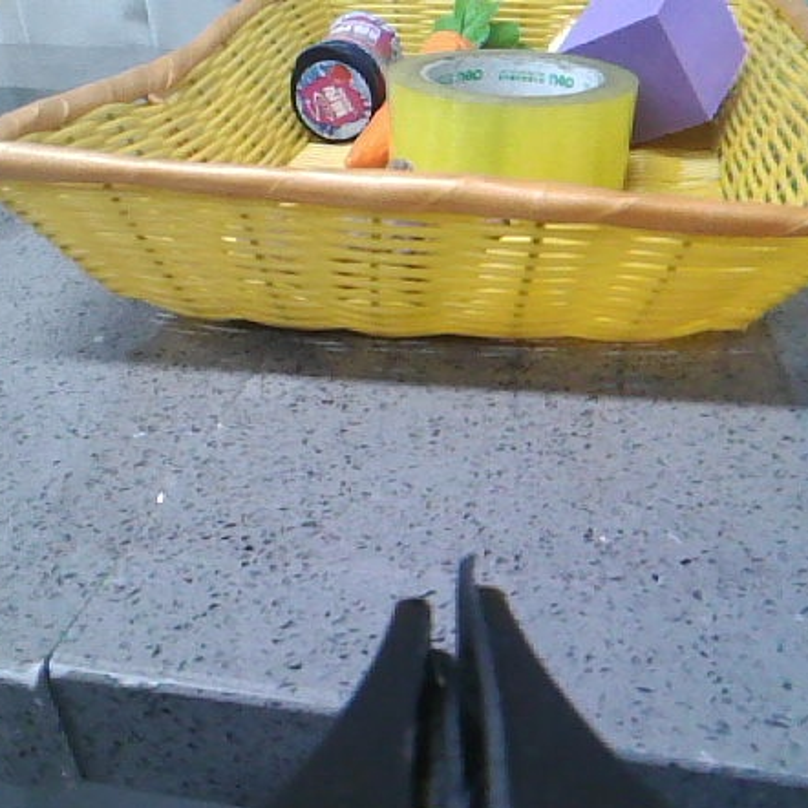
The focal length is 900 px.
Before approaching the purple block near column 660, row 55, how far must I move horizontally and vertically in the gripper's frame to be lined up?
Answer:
Right: 3.8 in / up: 3.2 in.
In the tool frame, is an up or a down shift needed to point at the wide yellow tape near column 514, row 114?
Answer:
Up.
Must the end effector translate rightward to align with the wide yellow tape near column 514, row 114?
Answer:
Yes.
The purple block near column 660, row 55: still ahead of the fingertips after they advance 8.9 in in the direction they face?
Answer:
Yes.
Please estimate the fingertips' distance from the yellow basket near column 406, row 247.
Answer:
6.6 in.
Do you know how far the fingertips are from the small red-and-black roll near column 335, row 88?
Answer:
15.9 in.
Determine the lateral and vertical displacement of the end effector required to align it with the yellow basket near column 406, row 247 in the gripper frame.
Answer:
Left: 0.5 in / up: 1.0 in.
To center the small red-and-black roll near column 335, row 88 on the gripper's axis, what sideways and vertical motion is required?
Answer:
Left: 2.2 in / up: 2.6 in.
